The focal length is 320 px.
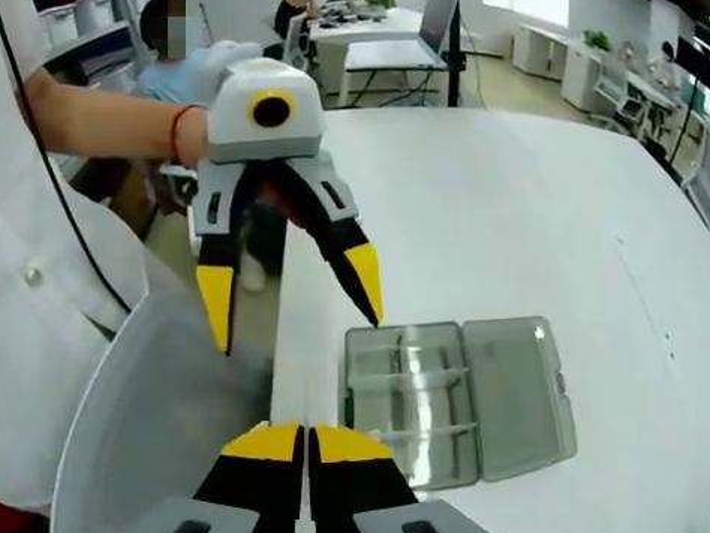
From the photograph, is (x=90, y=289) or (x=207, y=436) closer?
(x=90, y=289)

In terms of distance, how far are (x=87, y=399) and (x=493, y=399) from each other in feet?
1.150

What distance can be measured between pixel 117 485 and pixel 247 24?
4639 millimetres

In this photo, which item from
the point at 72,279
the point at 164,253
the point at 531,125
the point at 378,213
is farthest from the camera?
the point at 164,253

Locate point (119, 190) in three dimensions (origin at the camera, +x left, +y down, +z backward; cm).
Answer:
(116.8, -40.9, -124.6)

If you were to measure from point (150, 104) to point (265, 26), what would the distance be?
14.091 feet

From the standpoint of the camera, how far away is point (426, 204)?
48.4 cm

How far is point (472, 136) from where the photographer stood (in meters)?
0.629

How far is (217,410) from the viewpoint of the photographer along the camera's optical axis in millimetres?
263

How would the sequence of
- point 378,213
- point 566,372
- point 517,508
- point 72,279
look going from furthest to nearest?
point 378,213, point 566,372, point 517,508, point 72,279

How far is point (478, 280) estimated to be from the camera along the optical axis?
0.389 metres

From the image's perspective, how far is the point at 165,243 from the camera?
1510 millimetres

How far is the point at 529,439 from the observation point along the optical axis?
9.51 inches

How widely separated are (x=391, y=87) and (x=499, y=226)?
2.679 m

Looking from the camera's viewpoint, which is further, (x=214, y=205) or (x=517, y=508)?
(x=517, y=508)

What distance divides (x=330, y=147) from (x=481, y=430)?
55.5 centimetres

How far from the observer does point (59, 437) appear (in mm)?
126

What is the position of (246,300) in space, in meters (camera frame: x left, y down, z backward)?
(0.457, 0.142, -1.281)

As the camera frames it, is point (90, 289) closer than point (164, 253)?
Yes

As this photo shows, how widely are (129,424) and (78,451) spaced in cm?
5.3

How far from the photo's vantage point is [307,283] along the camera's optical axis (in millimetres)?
397

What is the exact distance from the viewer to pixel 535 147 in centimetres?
61.3

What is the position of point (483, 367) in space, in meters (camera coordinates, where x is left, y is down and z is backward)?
(-0.131, 0.098, -0.290)
